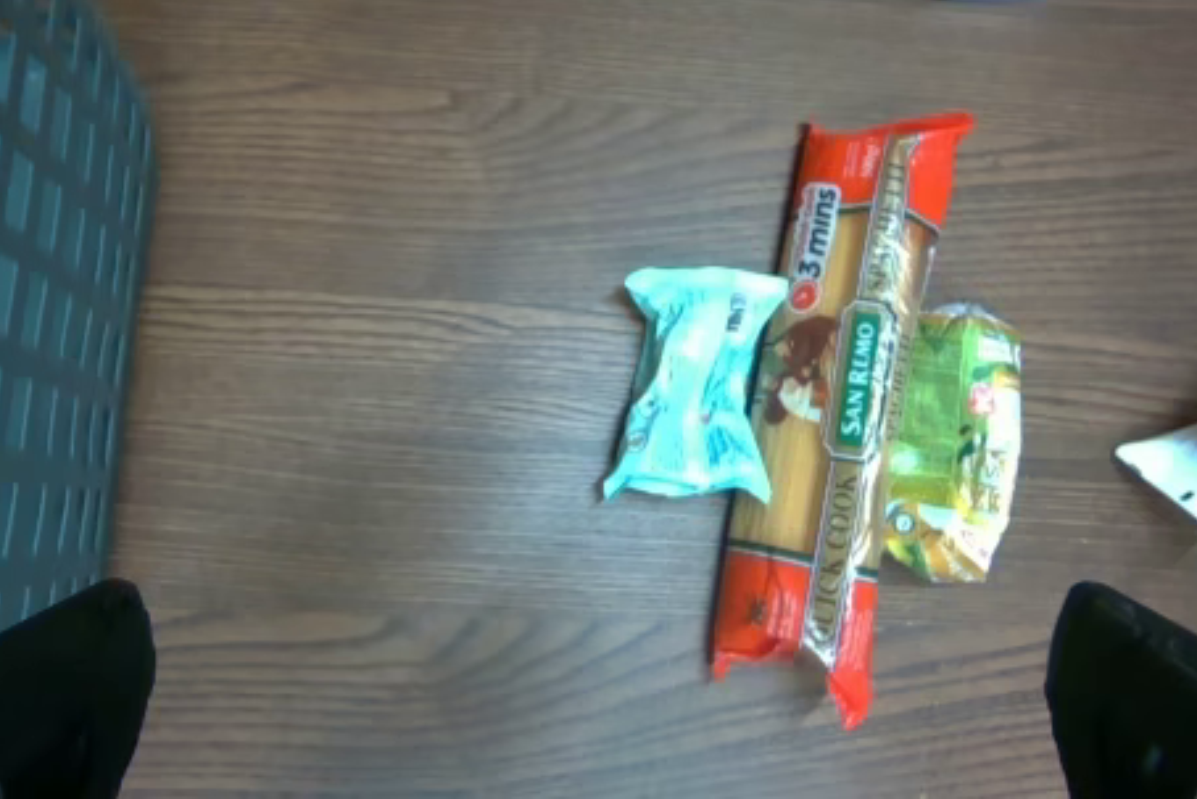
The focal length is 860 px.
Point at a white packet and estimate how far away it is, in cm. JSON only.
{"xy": [692, 446], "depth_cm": 42.1}
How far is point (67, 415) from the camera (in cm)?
35.5
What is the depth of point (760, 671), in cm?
43.2
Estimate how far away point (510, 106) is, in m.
0.491
